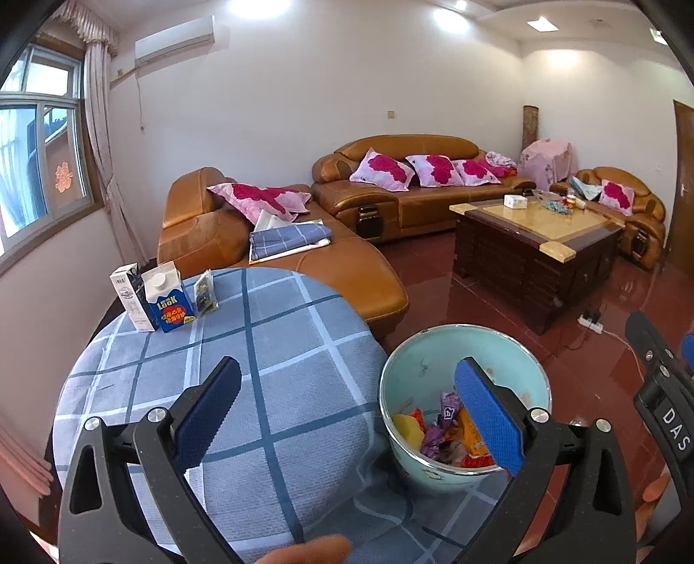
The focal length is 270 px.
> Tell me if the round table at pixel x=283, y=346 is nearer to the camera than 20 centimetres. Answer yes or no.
no
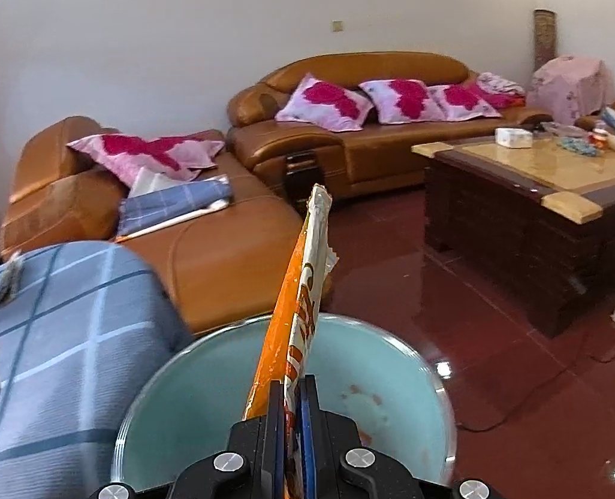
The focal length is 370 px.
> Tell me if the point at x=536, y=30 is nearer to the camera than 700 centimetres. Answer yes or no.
yes
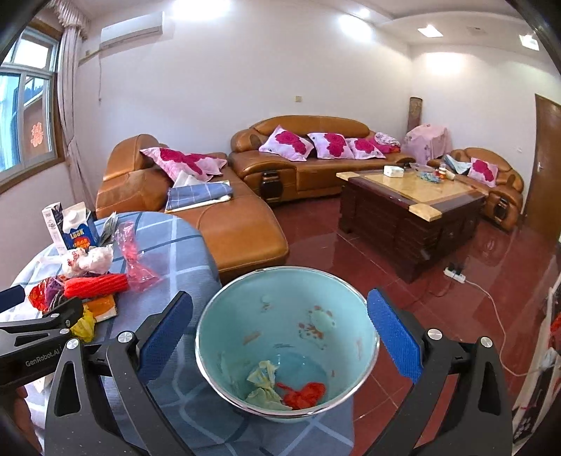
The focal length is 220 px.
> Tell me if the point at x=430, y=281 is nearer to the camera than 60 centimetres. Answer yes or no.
no
